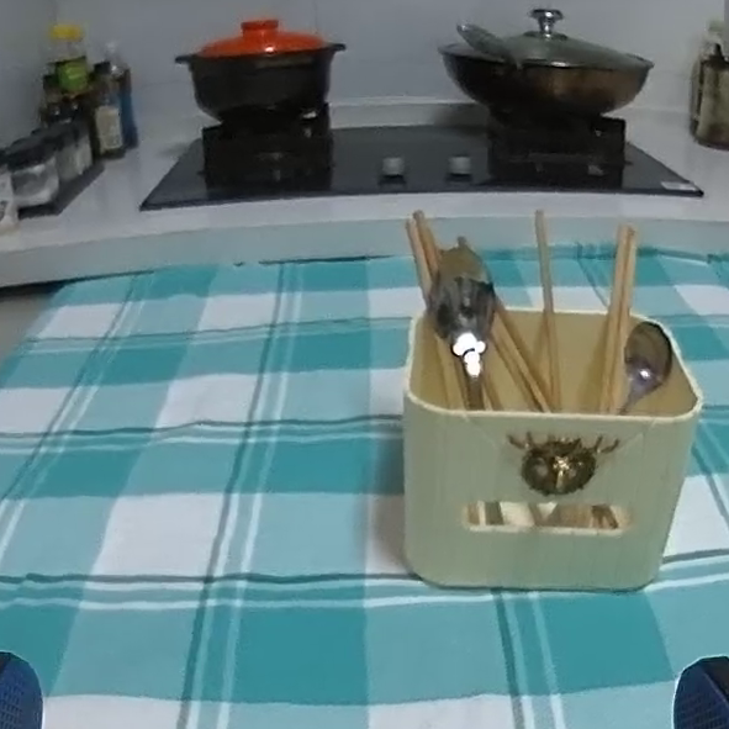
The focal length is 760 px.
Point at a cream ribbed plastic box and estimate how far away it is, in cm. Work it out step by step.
Location: (513, 498)
Edges: (404, 447), (682, 483)
Span in pixels = sqrt((682 - 404)^2 + (483 - 447)^2) = 280 px
True span ≈ 15.2 cm
Distance from the camera = focal length * true span / span in pixels = 760 * 15.2 / 280 = 41.3 cm
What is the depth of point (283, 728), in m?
0.361
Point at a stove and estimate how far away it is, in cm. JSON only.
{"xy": [238, 159], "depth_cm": 100.1}
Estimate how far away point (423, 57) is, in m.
1.235
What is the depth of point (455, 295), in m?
0.442
